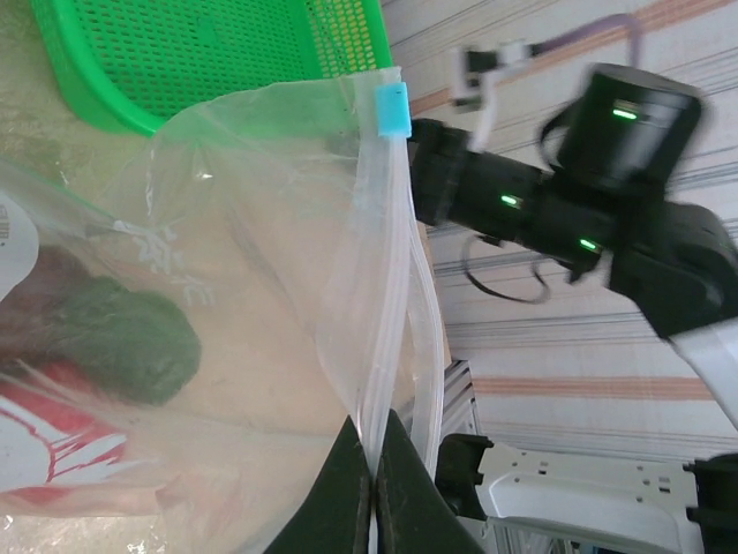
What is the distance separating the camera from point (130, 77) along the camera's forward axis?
0.369m

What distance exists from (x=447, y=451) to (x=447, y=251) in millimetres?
390

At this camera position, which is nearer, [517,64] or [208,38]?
[517,64]

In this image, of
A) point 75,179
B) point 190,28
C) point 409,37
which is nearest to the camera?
point 75,179

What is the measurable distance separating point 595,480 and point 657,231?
0.303 metres

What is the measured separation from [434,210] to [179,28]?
0.308 m

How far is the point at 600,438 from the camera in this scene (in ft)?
2.425

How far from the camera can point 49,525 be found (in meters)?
0.292

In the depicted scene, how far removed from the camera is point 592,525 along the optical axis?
1.458 ft

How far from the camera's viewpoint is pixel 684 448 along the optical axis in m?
0.676

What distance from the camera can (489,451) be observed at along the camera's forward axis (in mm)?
526

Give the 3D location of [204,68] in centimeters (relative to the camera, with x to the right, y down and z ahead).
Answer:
(-15.4, -19.8, 43.0)

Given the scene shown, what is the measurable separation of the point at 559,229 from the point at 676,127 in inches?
3.33

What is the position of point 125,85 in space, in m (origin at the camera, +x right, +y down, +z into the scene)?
(-0.196, -0.154, 0.364)

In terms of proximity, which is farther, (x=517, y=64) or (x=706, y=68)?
(x=706, y=68)

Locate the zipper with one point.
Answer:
[392, 277]

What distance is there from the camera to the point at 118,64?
1.188 ft

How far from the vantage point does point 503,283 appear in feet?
2.555
